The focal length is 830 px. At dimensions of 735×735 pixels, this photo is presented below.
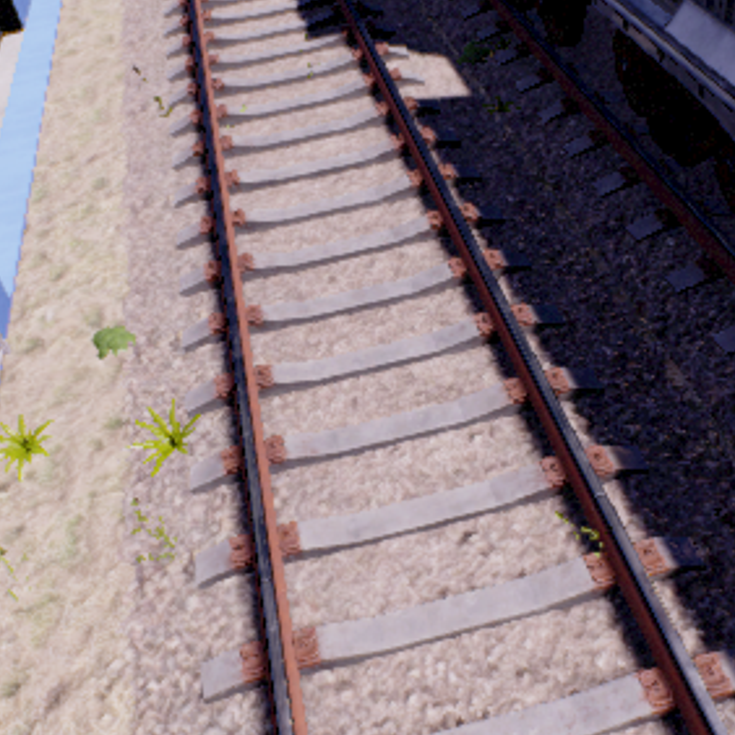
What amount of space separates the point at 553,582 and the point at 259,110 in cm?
693

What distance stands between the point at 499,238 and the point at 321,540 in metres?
3.50

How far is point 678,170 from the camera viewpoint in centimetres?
785

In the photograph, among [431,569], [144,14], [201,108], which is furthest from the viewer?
[144,14]

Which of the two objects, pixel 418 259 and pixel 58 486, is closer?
pixel 58 486

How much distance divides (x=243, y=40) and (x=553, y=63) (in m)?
4.38

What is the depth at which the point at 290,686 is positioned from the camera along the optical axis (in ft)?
15.1

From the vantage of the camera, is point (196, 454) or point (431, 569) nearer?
point (431, 569)

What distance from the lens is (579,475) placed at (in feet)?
17.5

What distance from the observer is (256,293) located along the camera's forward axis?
7.47 metres

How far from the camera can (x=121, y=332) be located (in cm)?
717

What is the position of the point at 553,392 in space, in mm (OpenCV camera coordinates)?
(1293, 170, 5722)

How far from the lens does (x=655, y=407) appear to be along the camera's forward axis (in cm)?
595

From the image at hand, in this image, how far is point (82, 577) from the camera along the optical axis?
5656mm

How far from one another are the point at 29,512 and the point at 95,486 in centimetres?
48

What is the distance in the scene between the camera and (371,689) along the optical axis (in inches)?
186

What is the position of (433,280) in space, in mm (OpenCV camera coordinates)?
(575, -745, 7095)

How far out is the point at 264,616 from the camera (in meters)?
4.80

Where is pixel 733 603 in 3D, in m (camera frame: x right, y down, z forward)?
(2.13, 1.37, 4.79)

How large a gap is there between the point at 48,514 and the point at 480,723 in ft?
11.3

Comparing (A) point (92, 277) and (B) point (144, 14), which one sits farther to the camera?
(B) point (144, 14)

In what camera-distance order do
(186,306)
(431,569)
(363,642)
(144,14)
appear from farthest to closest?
(144,14), (186,306), (431,569), (363,642)

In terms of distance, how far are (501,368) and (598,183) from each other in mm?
2685
